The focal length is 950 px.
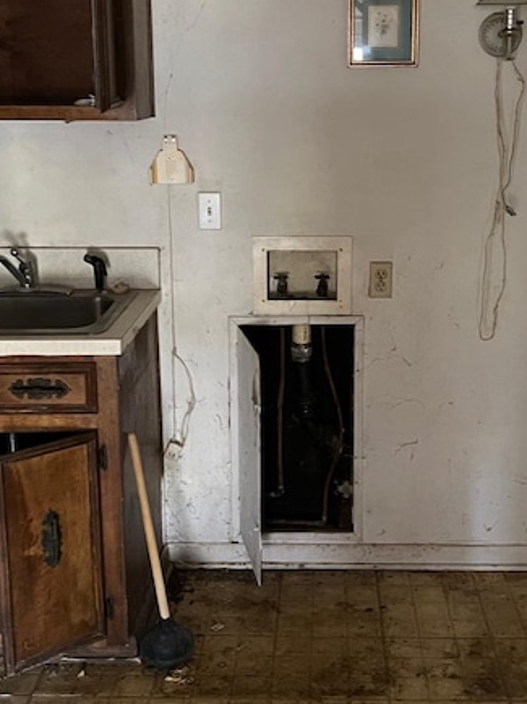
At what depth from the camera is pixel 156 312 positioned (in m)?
2.92

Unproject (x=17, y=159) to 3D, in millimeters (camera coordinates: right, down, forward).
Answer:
(-724, -568, 2825)

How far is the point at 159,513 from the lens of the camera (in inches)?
119

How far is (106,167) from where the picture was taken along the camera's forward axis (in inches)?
111

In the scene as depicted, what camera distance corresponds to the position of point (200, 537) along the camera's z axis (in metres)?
3.09

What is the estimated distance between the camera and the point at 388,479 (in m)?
2.99

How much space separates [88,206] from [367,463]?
115cm

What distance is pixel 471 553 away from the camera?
3025 mm

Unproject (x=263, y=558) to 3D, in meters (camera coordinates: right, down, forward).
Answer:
(0.00, 0.65, 3.08)

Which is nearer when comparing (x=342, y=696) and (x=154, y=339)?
(x=342, y=696)

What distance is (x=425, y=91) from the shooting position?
8.85ft

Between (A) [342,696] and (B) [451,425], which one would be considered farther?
(B) [451,425]

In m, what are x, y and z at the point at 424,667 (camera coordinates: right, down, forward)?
(0.43, 0.83, 2.56)

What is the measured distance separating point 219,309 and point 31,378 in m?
0.70

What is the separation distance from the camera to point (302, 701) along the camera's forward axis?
2.44 meters

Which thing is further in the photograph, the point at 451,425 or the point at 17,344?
the point at 451,425

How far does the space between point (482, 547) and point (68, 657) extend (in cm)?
128

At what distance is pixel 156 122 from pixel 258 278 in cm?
55

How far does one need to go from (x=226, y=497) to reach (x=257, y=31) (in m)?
1.42

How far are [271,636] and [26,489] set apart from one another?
83 centimetres

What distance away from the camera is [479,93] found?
8.81 feet
